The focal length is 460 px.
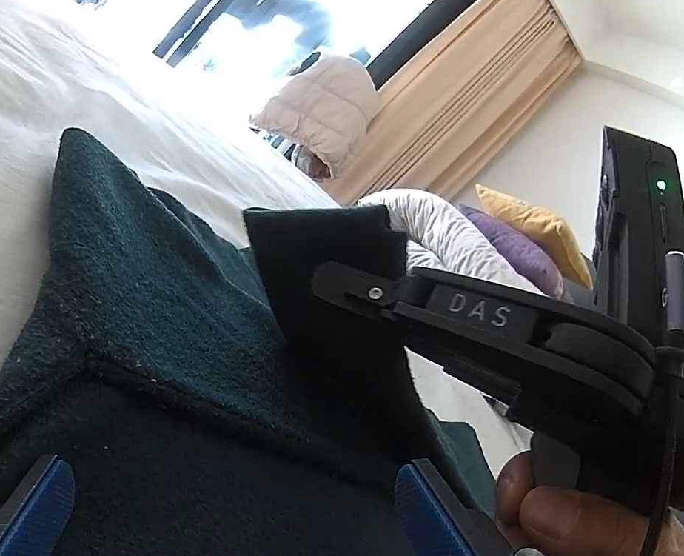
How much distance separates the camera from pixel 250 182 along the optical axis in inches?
26.57

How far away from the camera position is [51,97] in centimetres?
32.1

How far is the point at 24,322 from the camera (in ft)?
0.399

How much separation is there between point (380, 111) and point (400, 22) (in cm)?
70.8

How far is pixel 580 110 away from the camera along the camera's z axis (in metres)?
2.322

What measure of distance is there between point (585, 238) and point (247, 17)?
94.34 inches

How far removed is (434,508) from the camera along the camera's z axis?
0.090 meters

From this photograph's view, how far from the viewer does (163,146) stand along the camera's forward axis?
46.5cm

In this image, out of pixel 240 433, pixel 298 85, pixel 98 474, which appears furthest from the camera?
pixel 298 85

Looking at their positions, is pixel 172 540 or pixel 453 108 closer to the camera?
pixel 172 540

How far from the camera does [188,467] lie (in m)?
0.125

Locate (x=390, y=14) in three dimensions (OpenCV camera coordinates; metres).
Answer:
(0.402, -1.691, 2.555)

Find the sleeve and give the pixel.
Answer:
(337, 320)

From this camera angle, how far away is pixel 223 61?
2775 millimetres

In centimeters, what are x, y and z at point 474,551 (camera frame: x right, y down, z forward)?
(2.8, 5.0, 7.2)

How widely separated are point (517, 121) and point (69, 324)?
2857mm

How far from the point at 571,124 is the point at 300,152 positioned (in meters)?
1.623

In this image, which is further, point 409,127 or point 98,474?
point 409,127
